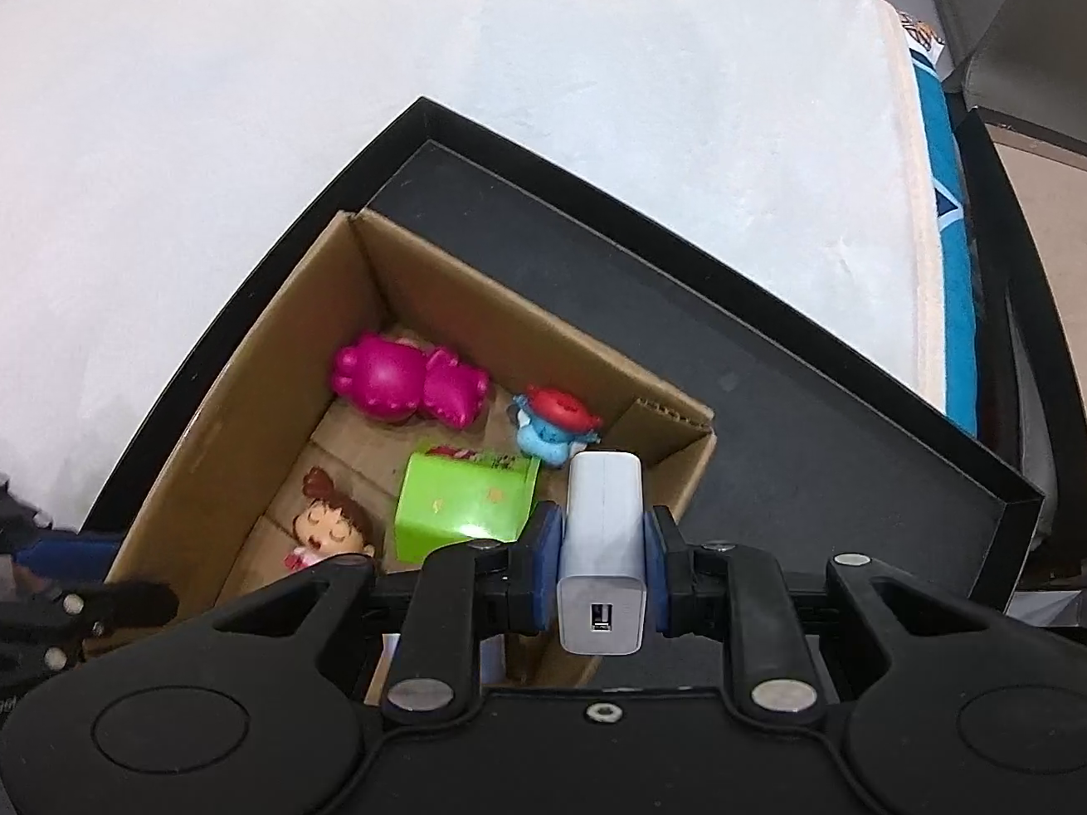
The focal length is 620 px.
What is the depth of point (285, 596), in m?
0.075
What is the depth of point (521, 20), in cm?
37.5
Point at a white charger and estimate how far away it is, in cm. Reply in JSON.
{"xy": [601, 552], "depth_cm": 12.5}
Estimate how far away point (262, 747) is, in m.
0.044
